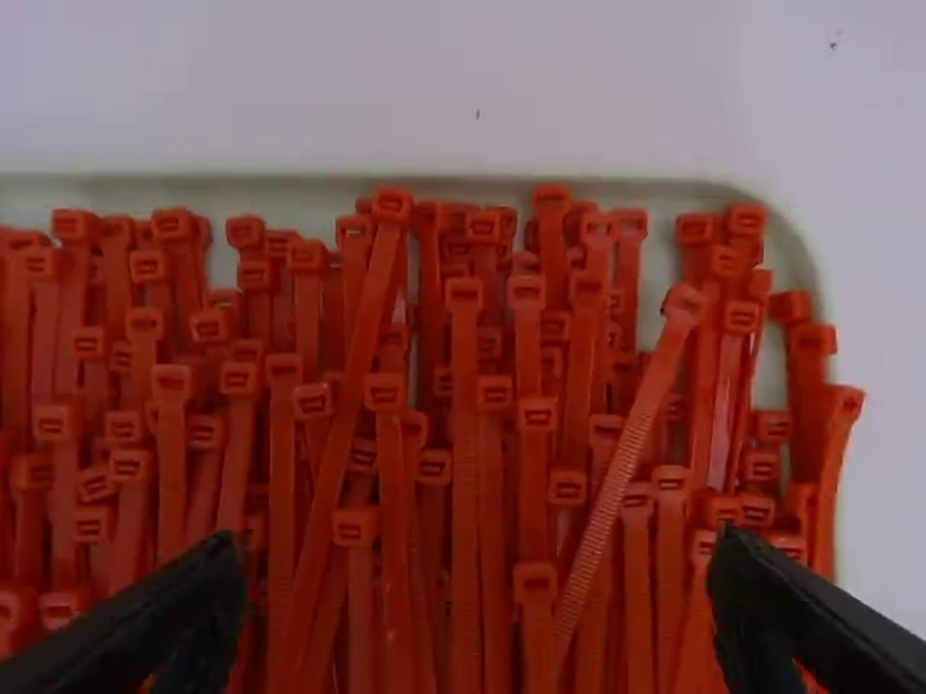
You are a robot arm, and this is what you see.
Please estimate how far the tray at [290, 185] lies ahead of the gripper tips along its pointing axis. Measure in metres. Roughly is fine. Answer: 0.08
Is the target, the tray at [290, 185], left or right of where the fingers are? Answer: left
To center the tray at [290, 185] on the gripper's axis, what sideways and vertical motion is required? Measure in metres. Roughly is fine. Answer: 0.05 to the left / 0.05 up
